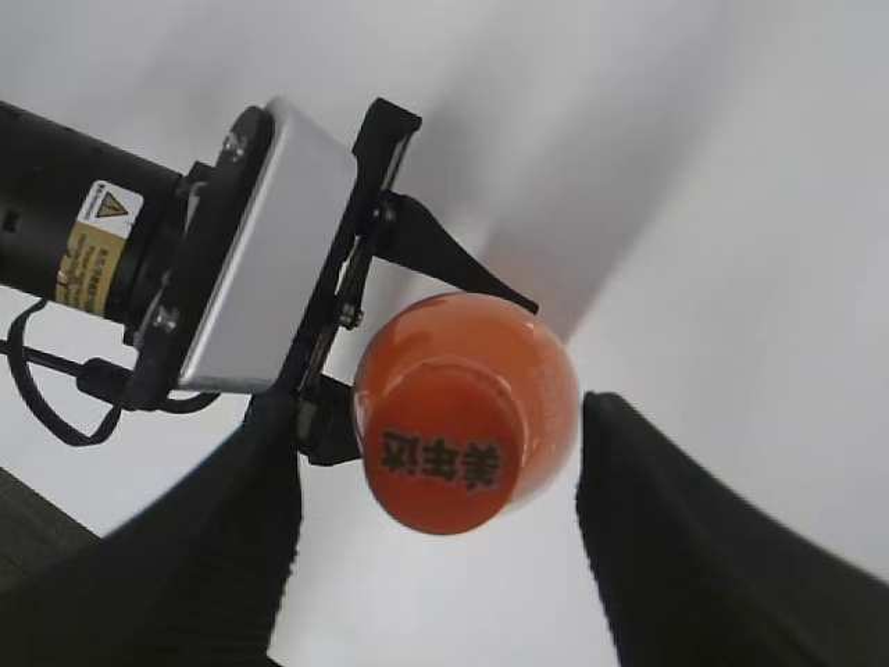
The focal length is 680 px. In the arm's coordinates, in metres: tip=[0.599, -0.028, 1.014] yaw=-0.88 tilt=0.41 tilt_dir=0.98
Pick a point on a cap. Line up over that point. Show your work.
Cap: at (438, 453)
Where the gripper would land: (441, 451)
Gap right in the picture ≈ -0.001 m
Gap up in the picture ≈ 0.001 m
Picture right, in the arm's axes = (cos(yaw), sin(yaw)) = (cos(-0.88), sin(-0.88)) = (0.637, -0.771)
Picture up, in the arm's axes = (-sin(yaw), cos(yaw)) = (0.771, 0.637)
Move = gap right × picture right + gap up × picture up = -0.001 × (0.637, -0.771) + 0.001 × (0.771, 0.637) = (0.000, 0.001) m
Goal = tip + move = (0.599, -0.028) + (0.000, 0.001) = (0.599, -0.027) m
Length of the move = √(0.000² + 0.001²) = 0.001 m
Lined up already (within 0.02 m)? 0.001 < 0.02, so yes
